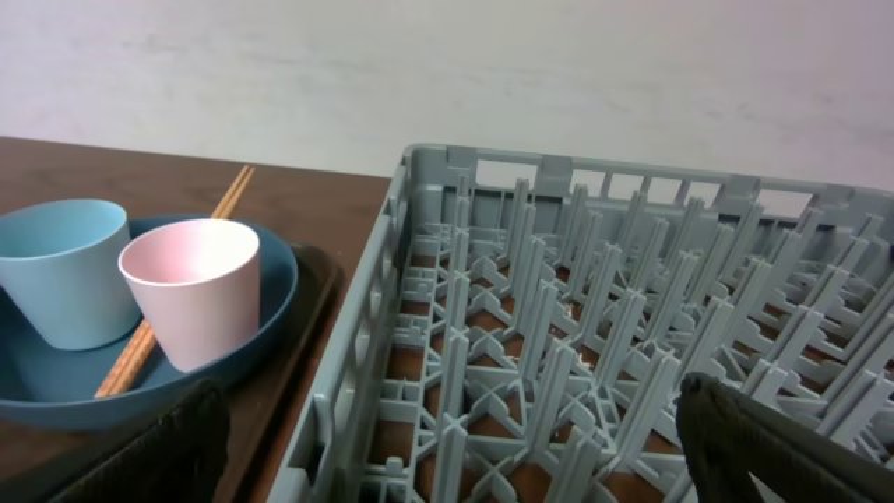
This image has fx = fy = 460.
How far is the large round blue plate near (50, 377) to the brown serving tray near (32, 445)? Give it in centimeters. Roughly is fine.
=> 5 centimeters
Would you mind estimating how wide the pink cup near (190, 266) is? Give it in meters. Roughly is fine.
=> 0.07 meters
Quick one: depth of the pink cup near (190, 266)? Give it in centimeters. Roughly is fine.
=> 30 centimeters
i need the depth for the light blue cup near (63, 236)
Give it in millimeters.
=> 303 millimeters
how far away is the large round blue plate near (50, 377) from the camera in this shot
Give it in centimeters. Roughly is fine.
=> 29 centimeters
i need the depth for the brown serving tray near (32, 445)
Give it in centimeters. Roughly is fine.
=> 25 centimeters
